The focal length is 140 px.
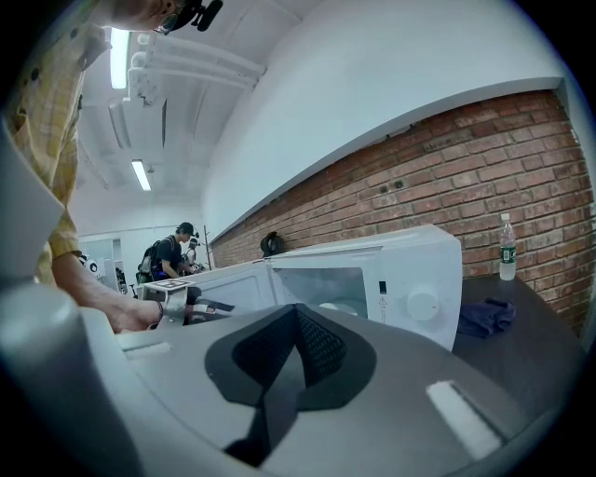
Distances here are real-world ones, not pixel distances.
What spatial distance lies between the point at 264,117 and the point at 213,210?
205.9cm

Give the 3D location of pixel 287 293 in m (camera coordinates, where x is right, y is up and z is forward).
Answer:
(-0.041, -0.205, 0.469)

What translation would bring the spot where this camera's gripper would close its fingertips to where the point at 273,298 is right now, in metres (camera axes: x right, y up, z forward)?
(-0.076, -0.153, 0.324)

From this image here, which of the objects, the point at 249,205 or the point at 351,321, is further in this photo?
the point at 249,205

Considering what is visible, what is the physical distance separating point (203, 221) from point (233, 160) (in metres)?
2.72

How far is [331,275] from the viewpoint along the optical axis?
1.936ft

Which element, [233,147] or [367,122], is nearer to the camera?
[367,122]

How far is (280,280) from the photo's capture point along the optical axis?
0.45 meters

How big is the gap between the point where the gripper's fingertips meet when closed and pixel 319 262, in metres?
0.18

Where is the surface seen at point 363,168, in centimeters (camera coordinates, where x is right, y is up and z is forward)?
(33.2, 34.5, 64.7)

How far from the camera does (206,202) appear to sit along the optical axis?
2959 millimetres

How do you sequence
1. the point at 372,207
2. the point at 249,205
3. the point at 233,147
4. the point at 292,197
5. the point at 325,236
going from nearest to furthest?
the point at 372,207
the point at 325,236
the point at 292,197
the point at 249,205
the point at 233,147

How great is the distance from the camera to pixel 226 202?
1.83 metres

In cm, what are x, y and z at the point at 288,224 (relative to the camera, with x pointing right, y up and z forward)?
(-8.7, 8.3, 112.3)

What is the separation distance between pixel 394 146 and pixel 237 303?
34.87 inches

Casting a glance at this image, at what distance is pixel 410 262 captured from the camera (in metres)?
0.14

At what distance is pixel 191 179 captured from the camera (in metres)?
3.03

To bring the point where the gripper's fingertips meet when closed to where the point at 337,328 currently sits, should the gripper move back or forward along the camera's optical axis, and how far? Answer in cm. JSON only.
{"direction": "back", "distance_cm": 3.5}

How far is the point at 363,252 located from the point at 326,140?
2.232 feet

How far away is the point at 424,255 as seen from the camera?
12.9 cm

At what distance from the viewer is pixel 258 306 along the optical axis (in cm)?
39.9

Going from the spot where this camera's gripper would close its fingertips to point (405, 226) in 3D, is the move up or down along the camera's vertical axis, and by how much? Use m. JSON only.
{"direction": "up", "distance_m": 0.091}

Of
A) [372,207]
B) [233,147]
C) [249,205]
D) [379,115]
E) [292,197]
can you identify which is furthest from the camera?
[233,147]

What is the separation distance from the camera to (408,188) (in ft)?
1.70

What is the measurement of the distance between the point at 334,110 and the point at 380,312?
33.96 inches

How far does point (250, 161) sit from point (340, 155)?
954 millimetres

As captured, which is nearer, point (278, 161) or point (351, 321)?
point (351, 321)
